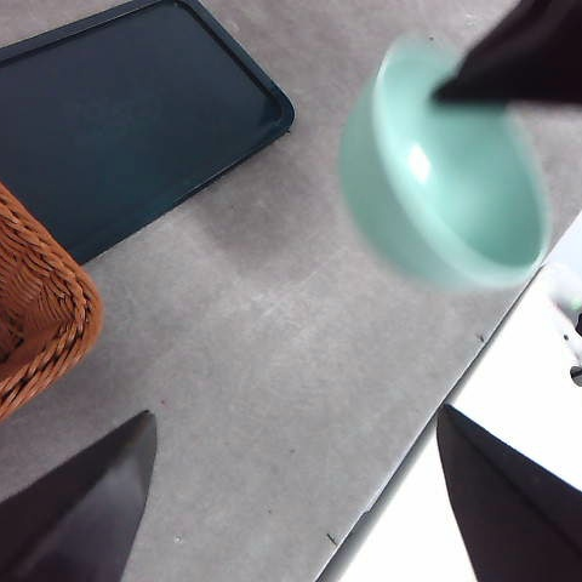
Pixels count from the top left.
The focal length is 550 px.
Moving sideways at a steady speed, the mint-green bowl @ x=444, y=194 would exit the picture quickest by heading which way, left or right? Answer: Right
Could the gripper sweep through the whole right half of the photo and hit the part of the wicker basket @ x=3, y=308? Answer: No
